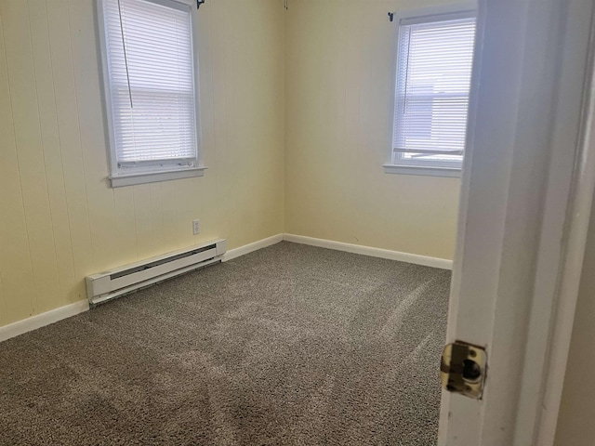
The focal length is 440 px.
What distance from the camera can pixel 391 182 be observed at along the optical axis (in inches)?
159

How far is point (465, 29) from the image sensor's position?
3465 mm

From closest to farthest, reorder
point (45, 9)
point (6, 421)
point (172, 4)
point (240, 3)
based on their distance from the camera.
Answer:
point (6, 421)
point (45, 9)
point (172, 4)
point (240, 3)

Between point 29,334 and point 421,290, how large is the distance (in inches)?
104

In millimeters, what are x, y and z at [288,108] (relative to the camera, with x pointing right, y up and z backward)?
(-90, 1169, -4516)

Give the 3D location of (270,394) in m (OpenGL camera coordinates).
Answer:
(-0.13, -0.79, -2.04)

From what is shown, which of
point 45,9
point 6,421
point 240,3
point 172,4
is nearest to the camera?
point 6,421

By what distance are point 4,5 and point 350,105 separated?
2707 mm

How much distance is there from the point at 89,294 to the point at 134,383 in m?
1.06

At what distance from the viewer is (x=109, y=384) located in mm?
2111

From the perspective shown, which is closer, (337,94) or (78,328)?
(78,328)

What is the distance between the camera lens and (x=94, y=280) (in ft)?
9.57

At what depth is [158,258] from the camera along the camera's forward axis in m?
3.38

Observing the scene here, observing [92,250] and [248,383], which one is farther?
[92,250]

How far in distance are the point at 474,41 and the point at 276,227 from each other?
4286 millimetres

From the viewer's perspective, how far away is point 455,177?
3703mm

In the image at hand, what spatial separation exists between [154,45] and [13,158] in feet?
4.26

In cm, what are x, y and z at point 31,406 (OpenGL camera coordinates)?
(-117, -81, -195)

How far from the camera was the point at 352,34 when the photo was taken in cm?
398

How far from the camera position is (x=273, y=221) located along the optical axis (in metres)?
4.65

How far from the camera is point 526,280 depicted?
44cm

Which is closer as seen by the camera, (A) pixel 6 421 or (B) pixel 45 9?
(A) pixel 6 421

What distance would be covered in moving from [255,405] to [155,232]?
6.10ft
